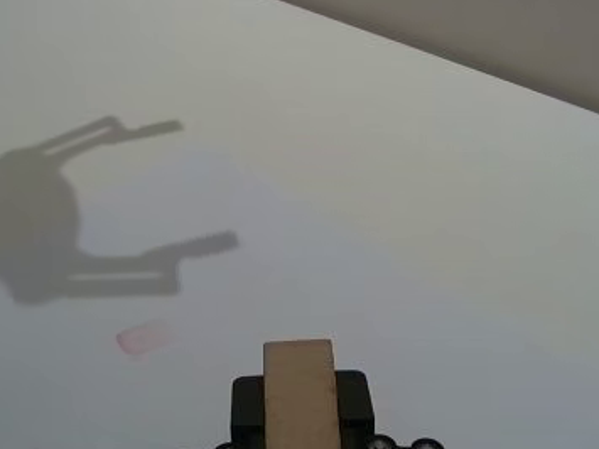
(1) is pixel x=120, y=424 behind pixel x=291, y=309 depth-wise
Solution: no
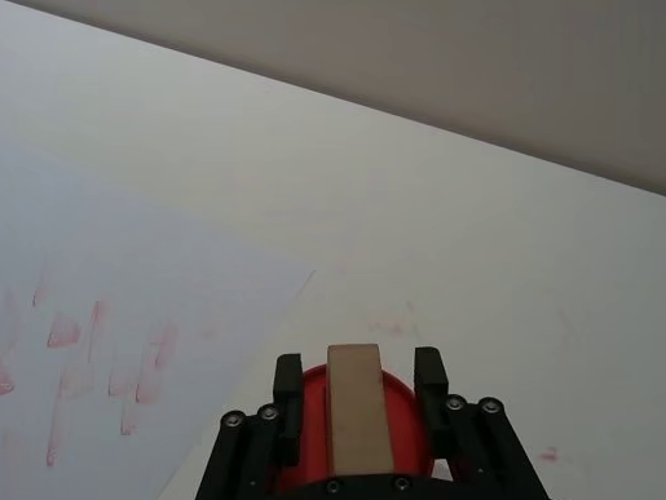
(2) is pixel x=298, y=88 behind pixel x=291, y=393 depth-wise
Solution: yes
